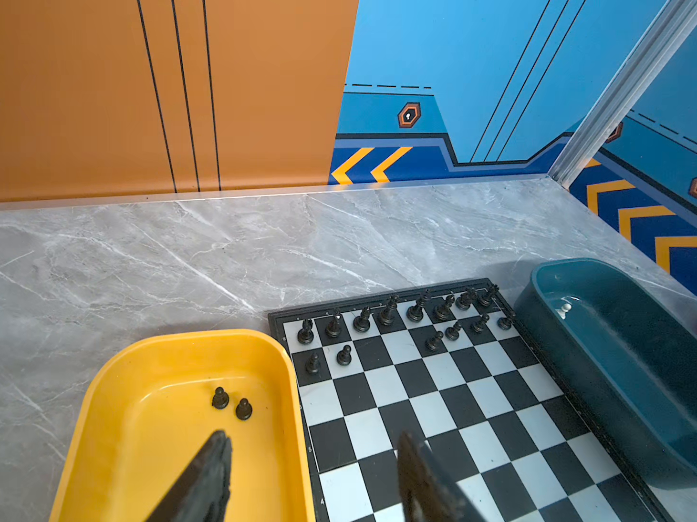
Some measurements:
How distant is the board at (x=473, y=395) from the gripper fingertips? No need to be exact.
31 cm
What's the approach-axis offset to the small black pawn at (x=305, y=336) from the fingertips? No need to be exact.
22 cm
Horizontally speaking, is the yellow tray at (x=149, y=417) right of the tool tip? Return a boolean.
false
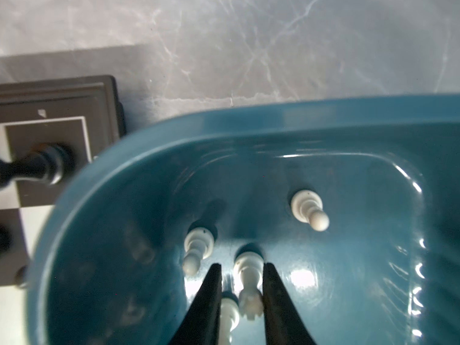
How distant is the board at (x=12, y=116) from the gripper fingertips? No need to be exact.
12 cm
